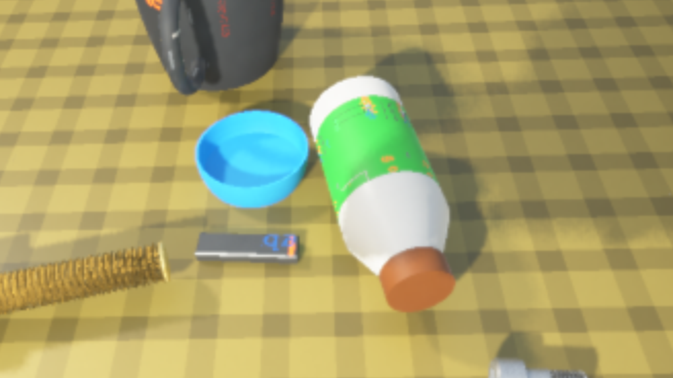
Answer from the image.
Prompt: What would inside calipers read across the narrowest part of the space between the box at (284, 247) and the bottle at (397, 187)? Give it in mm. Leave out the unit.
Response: 22

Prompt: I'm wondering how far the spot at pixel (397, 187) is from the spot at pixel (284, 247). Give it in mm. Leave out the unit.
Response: 67

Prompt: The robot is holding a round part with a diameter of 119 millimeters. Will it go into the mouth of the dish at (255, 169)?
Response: no

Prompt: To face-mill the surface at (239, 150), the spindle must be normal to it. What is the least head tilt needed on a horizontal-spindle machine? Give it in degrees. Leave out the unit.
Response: 90

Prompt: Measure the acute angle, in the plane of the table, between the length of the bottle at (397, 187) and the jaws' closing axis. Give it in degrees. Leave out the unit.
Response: 79

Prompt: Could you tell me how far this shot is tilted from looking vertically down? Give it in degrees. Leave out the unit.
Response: 43

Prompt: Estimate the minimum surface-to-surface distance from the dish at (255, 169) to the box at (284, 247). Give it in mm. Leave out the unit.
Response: 20

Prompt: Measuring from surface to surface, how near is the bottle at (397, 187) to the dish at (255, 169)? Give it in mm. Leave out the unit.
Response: 4

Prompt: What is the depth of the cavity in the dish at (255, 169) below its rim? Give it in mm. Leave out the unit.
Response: 14

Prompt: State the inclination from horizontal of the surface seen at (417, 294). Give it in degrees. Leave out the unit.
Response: 90

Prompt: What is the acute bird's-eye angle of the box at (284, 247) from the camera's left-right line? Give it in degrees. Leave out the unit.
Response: 2

